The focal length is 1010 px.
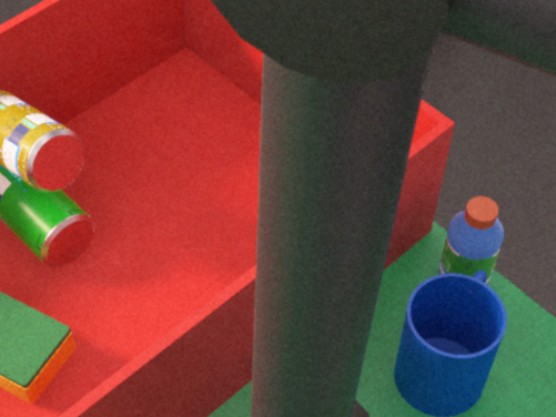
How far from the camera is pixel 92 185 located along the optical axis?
1118 millimetres

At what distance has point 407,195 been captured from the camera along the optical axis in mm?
977

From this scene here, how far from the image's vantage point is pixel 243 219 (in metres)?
1.091

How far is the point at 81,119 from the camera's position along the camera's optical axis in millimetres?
1178

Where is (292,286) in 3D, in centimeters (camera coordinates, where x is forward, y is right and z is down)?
(51.6, 0.7, 4.0)

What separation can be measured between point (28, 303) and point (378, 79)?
73.7cm

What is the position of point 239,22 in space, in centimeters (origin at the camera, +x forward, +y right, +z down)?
(36.7, -1.4, -6.7)

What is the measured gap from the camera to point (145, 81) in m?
1.216

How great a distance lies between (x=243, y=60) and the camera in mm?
1164

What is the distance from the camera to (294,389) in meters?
0.602

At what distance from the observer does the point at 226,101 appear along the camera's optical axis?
3.926ft
